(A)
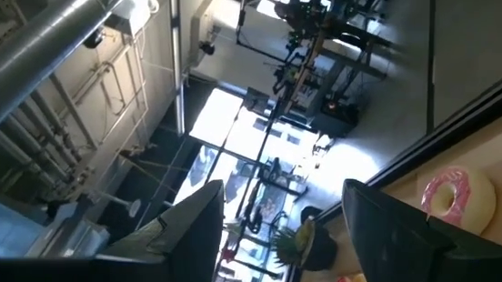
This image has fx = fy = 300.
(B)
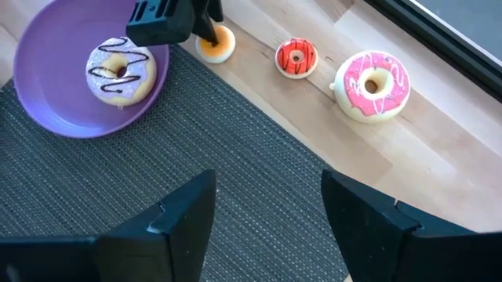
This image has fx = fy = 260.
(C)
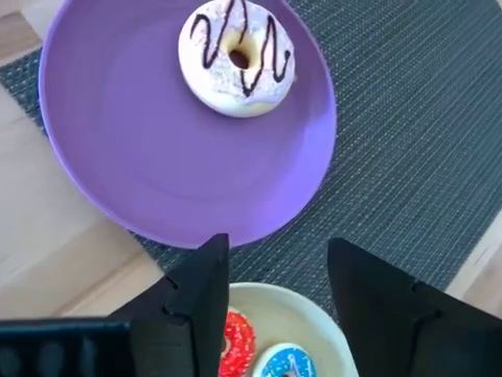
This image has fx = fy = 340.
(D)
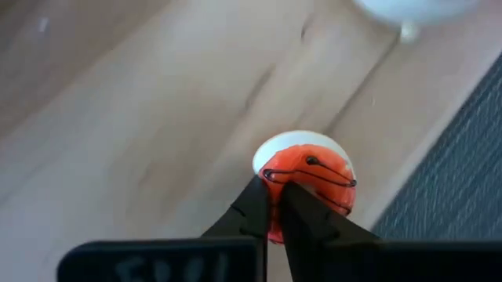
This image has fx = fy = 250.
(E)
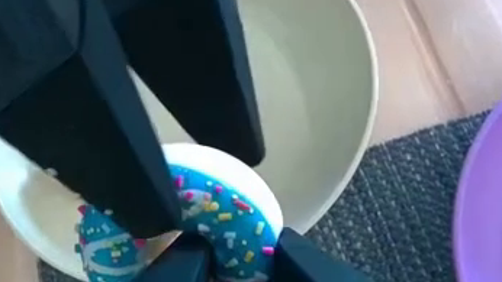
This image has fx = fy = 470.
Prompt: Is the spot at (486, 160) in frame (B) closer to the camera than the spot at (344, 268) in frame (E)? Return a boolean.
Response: False

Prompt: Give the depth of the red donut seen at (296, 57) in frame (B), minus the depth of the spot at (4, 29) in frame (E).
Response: 0.8 feet

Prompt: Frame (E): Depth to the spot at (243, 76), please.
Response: Approx. 0.4 feet

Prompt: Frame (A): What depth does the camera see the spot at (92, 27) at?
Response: Approx. 7.8 feet

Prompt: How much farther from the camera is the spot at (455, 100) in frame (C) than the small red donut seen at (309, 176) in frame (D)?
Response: 0.9 feet

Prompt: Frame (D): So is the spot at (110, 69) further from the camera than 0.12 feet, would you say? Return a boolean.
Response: True

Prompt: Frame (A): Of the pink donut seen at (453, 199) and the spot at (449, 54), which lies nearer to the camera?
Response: The pink donut seen at (453, 199)

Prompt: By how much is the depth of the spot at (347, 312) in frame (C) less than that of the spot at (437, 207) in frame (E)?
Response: 0.4 feet

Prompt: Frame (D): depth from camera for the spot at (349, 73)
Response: Approx. 0.4 feet

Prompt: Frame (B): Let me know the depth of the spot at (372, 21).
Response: Approx. 1.1 feet

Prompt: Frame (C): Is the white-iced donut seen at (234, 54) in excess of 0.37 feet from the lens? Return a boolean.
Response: True

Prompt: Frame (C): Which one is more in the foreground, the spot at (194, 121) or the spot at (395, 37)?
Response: The spot at (194, 121)

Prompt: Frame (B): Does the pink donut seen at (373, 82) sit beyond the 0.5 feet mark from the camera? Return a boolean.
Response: True

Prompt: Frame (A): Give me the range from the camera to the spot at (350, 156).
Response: Approx. 10.1 feet

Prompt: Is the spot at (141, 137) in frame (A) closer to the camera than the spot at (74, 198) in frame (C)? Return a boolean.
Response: False

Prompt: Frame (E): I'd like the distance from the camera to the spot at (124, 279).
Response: Approx. 0.3 feet

